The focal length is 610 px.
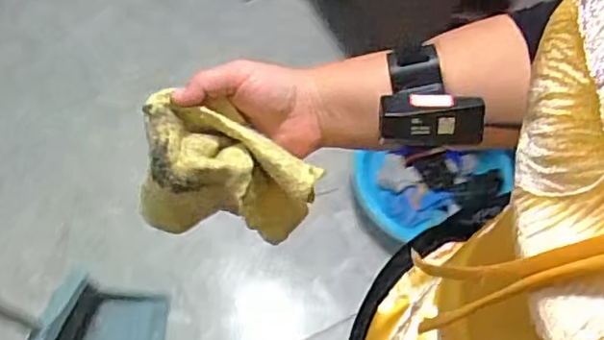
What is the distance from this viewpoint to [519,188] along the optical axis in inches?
8.38

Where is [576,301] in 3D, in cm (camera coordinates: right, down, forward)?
(8.5, 4.1, 19.0)

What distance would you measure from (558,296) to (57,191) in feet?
4.841

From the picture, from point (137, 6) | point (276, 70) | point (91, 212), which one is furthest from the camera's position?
point (137, 6)

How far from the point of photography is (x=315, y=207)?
4.657ft

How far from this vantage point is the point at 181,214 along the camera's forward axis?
52.9 centimetres

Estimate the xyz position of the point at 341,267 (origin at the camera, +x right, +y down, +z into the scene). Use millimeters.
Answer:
(96, 234, 1471)

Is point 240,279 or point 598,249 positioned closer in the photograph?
point 598,249

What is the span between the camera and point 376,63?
460 mm

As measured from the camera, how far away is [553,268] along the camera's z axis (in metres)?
0.195

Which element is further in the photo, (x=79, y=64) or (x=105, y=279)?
(x=79, y=64)

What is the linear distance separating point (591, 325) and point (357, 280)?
4.289 feet

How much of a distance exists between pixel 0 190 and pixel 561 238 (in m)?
1.480

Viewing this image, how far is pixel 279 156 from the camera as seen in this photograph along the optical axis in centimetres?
46.1

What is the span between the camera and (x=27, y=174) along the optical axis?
1.489 meters

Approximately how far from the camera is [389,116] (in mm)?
408

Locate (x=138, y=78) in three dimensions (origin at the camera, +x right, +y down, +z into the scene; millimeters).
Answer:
(-436, -245, 1641)

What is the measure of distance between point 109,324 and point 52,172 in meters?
0.436

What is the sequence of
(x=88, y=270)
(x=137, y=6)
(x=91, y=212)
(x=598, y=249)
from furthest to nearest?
1. (x=137, y=6)
2. (x=91, y=212)
3. (x=88, y=270)
4. (x=598, y=249)

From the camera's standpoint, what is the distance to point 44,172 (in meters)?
1.506

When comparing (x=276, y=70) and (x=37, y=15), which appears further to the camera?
(x=37, y=15)

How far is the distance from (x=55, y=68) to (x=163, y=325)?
0.711 meters

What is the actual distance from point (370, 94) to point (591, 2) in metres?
0.261
